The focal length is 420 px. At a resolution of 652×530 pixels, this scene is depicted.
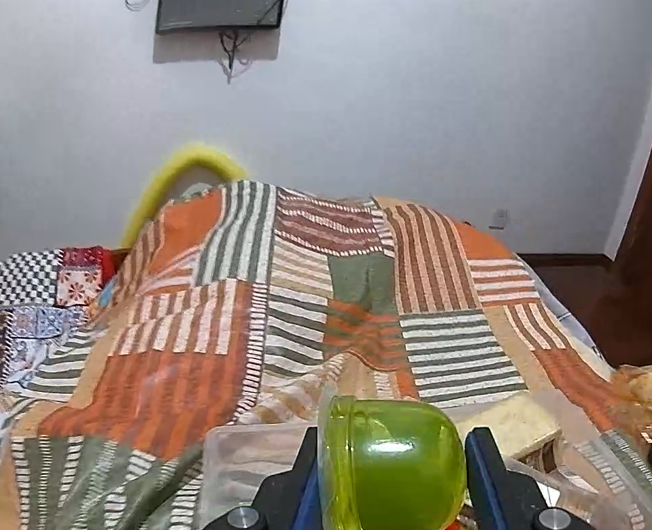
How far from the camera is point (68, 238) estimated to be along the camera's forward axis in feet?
4.463

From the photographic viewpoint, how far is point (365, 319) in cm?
55.5

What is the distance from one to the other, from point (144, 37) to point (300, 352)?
1.236 m

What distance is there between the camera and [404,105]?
1457mm

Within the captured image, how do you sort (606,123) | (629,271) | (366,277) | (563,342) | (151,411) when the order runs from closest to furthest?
(151,411)
(563,342)
(366,277)
(606,123)
(629,271)

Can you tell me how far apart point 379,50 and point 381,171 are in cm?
47.0

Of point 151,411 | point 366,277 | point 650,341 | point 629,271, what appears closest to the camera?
point 151,411

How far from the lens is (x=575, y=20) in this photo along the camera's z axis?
135.8 cm

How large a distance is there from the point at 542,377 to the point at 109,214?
145.3 centimetres

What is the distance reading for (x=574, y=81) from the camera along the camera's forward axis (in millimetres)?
1503

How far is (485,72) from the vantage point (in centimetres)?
144.0

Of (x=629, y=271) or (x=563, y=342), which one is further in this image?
(x=629, y=271)

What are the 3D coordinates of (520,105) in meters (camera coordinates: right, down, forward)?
(0.772, -0.703, 1.532)

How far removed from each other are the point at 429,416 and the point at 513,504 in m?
0.037

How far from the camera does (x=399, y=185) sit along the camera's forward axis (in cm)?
161.5

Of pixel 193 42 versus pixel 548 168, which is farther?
pixel 548 168

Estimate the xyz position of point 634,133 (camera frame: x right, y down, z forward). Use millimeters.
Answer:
(1555, -781, 1687)

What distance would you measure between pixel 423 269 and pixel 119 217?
1.197m

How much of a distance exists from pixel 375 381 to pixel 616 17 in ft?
6.701

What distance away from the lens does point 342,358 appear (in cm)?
45.0

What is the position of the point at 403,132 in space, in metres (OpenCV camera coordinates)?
(0.273, -0.506, 1.508)

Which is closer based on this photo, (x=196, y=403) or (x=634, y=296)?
(x=196, y=403)

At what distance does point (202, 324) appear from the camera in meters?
0.463
